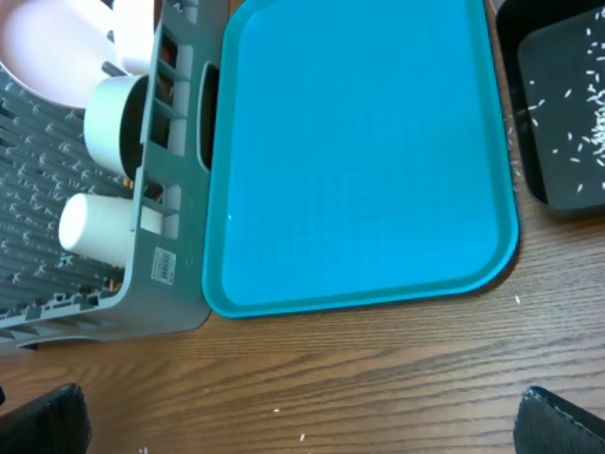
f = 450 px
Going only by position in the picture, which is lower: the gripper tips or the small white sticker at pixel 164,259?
In the picture, the gripper tips appear lower than the small white sticker at pixel 164,259.

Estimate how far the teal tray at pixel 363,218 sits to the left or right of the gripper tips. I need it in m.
It comes to 0.05 meters right.

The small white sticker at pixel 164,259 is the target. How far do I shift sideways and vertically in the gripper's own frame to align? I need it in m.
Move 0.13 meters left and 0.12 meters down.

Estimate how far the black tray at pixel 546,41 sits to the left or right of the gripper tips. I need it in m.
It comes to 0.20 meters right.

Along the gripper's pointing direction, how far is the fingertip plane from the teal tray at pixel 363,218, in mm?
Still 304 millimeters.

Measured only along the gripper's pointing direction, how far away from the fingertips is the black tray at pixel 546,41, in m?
0.32 meters more.

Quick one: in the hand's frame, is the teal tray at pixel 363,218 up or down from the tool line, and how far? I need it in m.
Shift 0.07 meters down.

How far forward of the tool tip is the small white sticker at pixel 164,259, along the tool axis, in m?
0.31 meters from the fingertips.

